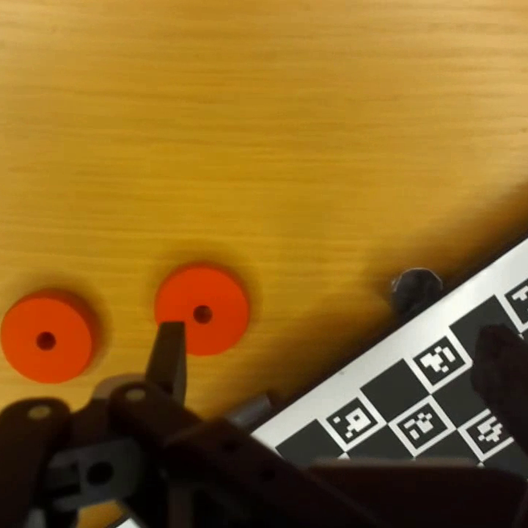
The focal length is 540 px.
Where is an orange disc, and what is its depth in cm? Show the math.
Location: (200, 295)
Endpoints: (170, 275), (238, 340)
Size in the image = √((238 - 170)² + (340 - 275)²) = 94 px
True size ≈ 3.6 cm
Distance from the camera = focal length × true size / size in the image = 540 × 3.6 / 94 = 20.7 cm
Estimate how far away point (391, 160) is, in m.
0.203
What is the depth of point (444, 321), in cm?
19.7
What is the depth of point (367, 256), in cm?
21.2
